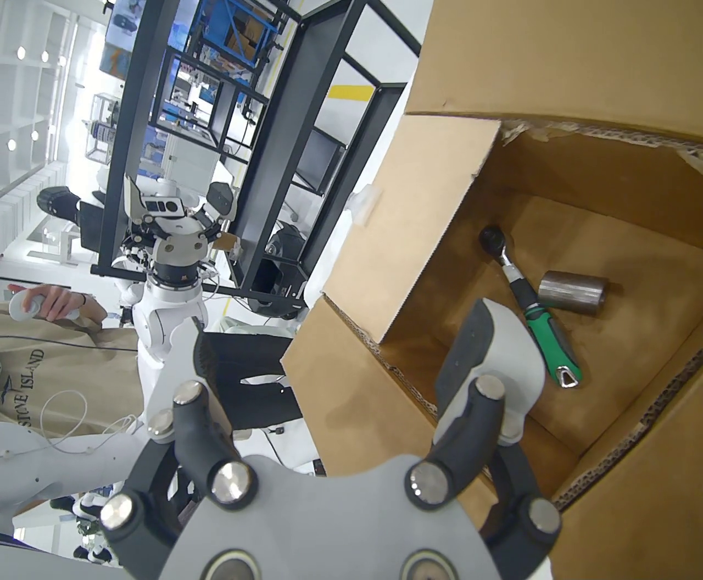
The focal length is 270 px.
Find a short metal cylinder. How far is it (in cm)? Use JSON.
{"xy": [573, 291], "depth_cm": 24.3}
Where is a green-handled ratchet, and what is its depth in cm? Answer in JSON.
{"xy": [541, 325], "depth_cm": 27.0}
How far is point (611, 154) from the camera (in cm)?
15.7
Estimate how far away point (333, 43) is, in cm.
55.9
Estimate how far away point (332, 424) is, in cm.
27.6
